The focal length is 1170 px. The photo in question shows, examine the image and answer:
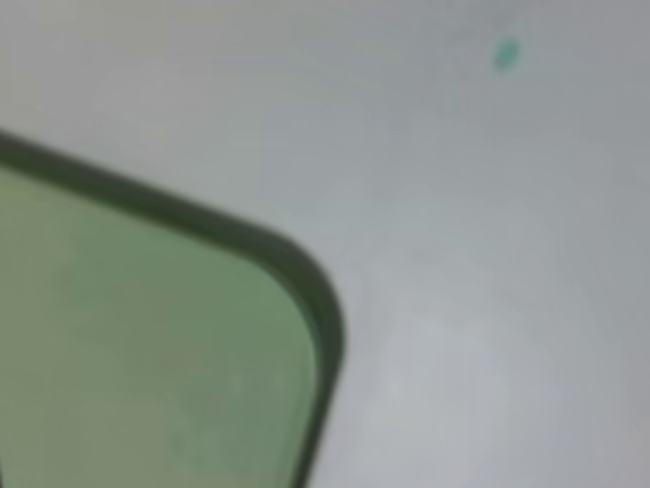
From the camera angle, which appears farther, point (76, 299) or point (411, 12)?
point (76, 299)

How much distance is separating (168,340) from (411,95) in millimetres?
114

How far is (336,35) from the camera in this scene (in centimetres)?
34.9

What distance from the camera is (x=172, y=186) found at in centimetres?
37.6

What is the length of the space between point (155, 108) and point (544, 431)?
0.513 ft

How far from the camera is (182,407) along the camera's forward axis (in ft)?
1.274

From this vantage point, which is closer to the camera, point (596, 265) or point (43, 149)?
point (596, 265)

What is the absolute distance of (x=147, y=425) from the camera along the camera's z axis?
39.4 centimetres

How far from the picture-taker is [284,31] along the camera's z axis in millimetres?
354

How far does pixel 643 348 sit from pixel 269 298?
11.6 cm

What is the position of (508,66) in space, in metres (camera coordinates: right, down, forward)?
(0.053, -0.051, 0.335)

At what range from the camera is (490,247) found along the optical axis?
34.7 cm

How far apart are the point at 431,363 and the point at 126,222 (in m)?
0.107

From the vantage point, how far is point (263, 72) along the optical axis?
1.178 ft

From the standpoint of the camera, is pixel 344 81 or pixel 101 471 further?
pixel 101 471

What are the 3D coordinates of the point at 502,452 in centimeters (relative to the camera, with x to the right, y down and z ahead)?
(5.4, 6.3, 35.8)

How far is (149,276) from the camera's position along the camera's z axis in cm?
38.3

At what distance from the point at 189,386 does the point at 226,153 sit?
77 mm

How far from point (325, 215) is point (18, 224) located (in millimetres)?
105

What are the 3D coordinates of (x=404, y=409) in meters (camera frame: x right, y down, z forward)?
(0.025, 0.051, 0.366)

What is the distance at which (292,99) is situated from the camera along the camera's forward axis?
0.358 metres
